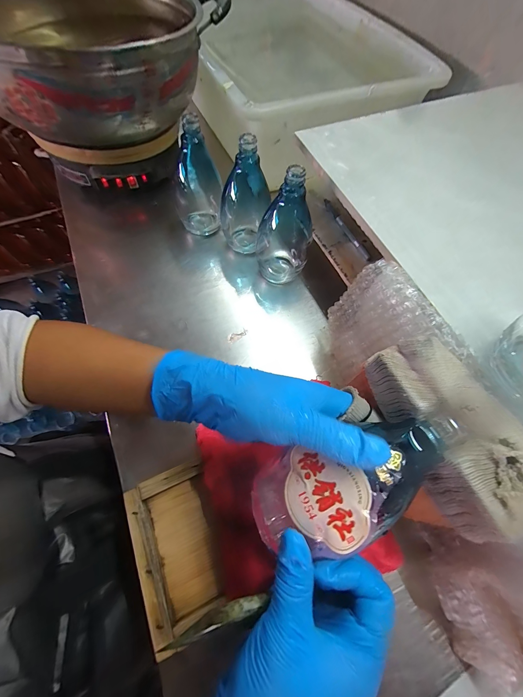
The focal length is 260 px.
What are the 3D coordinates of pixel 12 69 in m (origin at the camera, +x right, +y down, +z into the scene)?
(-0.266, -0.297, 0.278)

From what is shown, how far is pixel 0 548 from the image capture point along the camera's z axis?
160 millimetres

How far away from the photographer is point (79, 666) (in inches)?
8.57

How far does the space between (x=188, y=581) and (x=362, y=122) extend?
55.7cm

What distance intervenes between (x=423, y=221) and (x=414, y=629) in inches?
15.30

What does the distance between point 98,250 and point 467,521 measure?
1.781 ft

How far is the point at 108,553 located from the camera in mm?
253

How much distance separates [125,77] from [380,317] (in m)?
0.413

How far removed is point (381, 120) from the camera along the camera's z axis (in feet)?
1.162

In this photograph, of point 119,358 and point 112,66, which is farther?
point 112,66

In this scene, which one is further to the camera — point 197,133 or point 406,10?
point 406,10

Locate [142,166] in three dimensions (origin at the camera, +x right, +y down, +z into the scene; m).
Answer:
(-0.192, -0.294, 0.422)

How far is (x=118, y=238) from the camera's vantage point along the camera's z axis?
1.461 ft

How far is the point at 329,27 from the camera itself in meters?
0.580

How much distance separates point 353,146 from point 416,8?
523mm

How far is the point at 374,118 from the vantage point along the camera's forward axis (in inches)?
14.10

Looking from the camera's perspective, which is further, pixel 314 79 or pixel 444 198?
pixel 314 79

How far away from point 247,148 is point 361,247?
0.187 metres

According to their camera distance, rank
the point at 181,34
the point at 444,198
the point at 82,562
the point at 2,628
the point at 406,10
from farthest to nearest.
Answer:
the point at 406,10, the point at 181,34, the point at 444,198, the point at 82,562, the point at 2,628

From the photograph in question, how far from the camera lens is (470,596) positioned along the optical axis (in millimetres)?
197

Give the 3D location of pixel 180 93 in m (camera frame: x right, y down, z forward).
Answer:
(-0.114, -0.358, 0.366)

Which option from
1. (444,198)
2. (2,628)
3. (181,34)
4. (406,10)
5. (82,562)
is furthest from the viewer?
(406,10)

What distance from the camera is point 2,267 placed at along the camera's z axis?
3.288 ft
